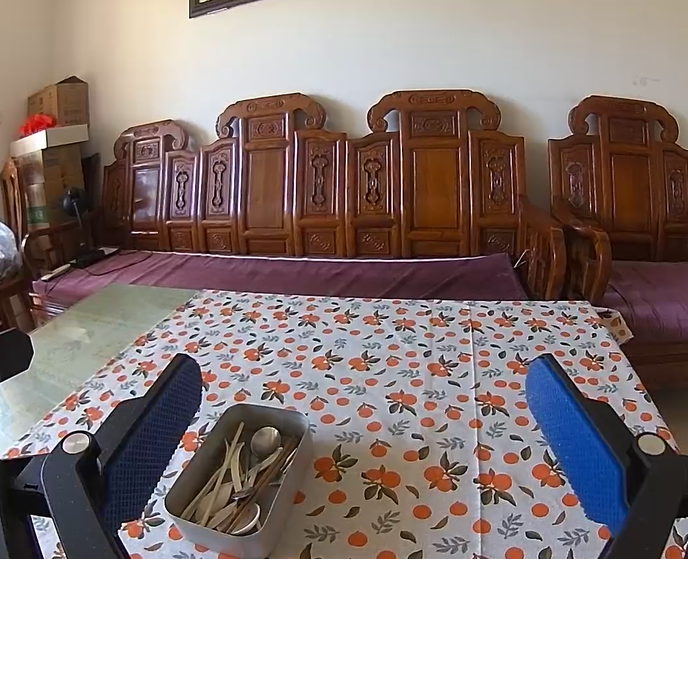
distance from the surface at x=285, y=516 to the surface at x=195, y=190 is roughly 5 feet
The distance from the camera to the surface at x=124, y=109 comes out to 6 feet.
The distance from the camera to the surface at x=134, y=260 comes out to 6 feet.
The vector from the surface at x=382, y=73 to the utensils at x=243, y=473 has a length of 5 feet.
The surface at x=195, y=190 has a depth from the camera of 6 feet.
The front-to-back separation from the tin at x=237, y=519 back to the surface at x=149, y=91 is 4 feet.
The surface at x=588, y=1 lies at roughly 4 feet from the camera.
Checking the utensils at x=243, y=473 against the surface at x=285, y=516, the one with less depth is the surface at x=285, y=516.
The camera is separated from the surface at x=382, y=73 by 5 feet.
